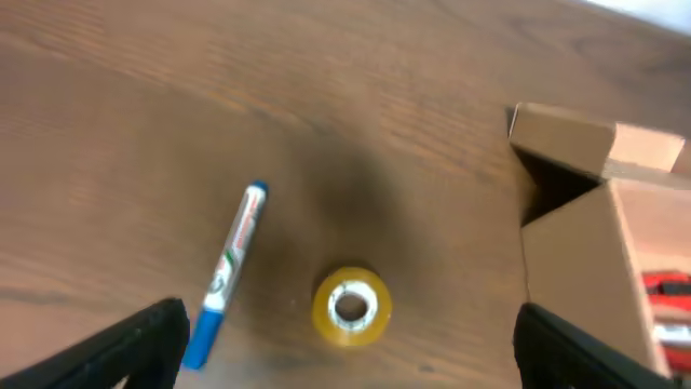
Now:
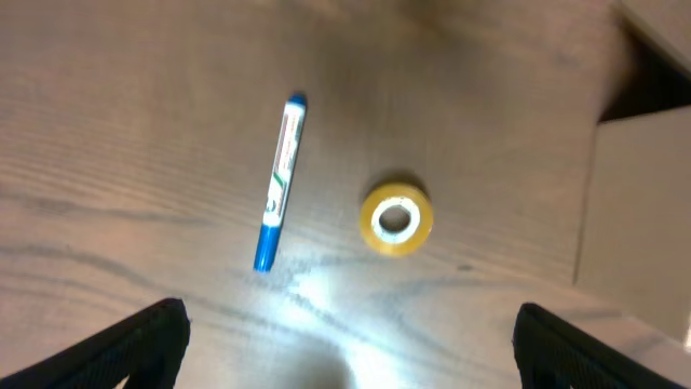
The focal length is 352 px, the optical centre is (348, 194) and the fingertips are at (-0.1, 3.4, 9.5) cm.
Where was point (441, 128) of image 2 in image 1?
[391, 223]
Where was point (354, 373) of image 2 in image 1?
out of view
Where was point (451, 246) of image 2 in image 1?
[411, 341]
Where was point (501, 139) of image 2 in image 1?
[445, 237]
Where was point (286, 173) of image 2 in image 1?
[239, 252]
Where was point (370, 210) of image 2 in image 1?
[326, 294]
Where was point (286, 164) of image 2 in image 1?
[241, 243]
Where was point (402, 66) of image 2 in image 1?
[355, 170]
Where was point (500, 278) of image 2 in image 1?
[464, 381]
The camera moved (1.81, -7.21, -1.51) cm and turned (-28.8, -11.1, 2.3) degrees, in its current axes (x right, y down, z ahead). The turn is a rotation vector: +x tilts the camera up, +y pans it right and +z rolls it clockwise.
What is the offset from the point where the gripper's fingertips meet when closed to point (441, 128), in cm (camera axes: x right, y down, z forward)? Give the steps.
Same point in image 1: (391, 223)
Lens distortion: small
With the camera's turn undone = (391, 223) rotated by (28.8, 11.1, -2.3) degrees = (469, 29)
Shift in y = 29 - 128 = -99 px
Pixels from centre = 29 - 194 = -165 px
Depth = (focal length × move down - pixels from centre × move ahead) / shift = (352 × (-7.21) - (-165) × (-1.51)) / (-99) = (-2537.92 - 249.15) / (-99) = -2787.07 / (-99) = 28.2 cm
Right of the camera = (x - centre x) × depth / focal length = (441 - 348) × 28.2 / 352 = 7.5 cm
Down from the camera = (y - centre y) × depth / focal length = (128 - 194) × 28.2 / 352 = -5.3 cm
Offset = (right, down, depth) - fingertips = (7.5, -5.3, 28.2) - (-0.1, 3.4, 9.5) = (7.6, -8.7, 18.7) cm
Between the fingers? no
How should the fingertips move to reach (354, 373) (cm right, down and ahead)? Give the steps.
Same point in image 1: out of view, so can't triangulate
Depth by eye ≈ 29.9 cm
Right of the camera = (x - centre x) × depth / focal length = (354 - 348) × 29.9 / 352 = 0.5 cm
Down from the camera = (y - centre y) × depth / focal length = (373 - 194) × 29.9 / 352 = 15.2 cm
Offset = (right, down, depth) - fingertips = (0.5, 15.2, 29.9) - (-0.1, 3.4, 9.5) = (0.6, 11.8, 20.4) cm
Between the fingers? no
